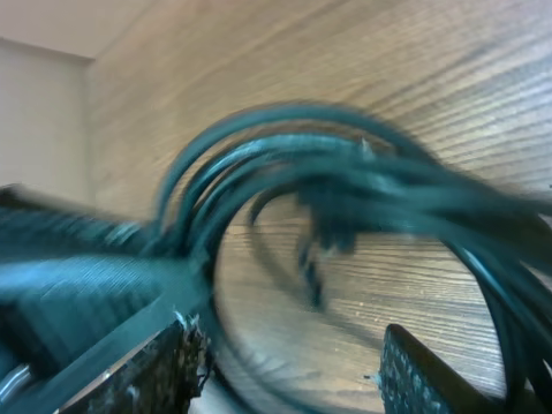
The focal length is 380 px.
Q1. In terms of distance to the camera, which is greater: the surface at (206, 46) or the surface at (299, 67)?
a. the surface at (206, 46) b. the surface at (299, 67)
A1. a.

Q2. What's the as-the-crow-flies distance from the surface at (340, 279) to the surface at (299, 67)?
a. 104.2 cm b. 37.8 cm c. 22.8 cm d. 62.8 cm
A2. c.

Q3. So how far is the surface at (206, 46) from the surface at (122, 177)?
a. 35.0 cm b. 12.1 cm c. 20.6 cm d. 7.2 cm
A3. a.

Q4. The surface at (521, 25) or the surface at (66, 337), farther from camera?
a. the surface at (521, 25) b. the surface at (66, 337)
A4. a.

